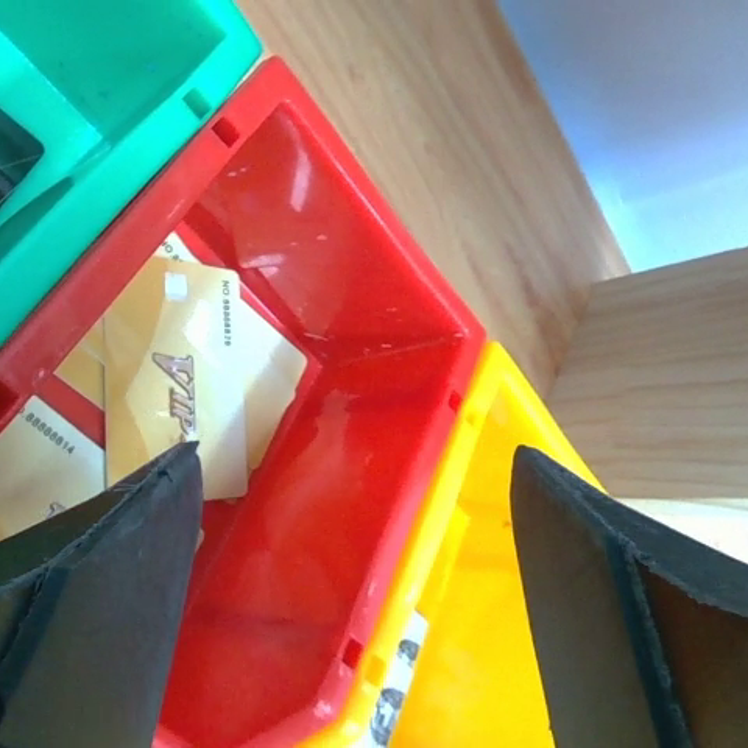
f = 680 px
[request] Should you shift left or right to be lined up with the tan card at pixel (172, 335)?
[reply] left
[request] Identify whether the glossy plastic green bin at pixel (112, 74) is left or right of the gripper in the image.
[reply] left
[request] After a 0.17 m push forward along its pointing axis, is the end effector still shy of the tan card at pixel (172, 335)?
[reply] no
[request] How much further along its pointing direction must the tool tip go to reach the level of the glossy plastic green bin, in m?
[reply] about 0.121 m
